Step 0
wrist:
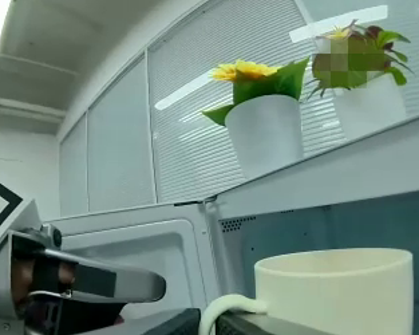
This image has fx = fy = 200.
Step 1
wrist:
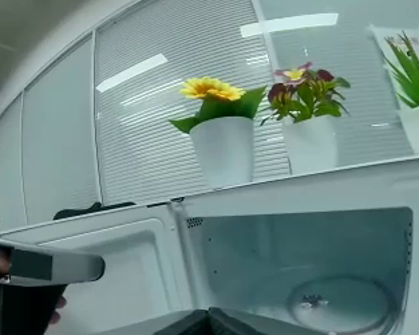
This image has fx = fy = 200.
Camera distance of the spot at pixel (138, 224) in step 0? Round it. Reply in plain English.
The depth is 9 inches.

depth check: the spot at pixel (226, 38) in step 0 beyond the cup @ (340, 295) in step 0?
yes

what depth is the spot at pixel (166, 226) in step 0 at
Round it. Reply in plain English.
Estimated at 9 inches.

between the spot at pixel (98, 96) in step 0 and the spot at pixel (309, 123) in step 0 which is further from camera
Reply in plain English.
Farther: the spot at pixel (98, 96) in step 0

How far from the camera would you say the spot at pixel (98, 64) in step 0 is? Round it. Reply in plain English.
About 83 inches.

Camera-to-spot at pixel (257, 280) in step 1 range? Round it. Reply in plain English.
Somewhere near 15 inches.

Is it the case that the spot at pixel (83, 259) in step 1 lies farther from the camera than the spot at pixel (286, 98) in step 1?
no

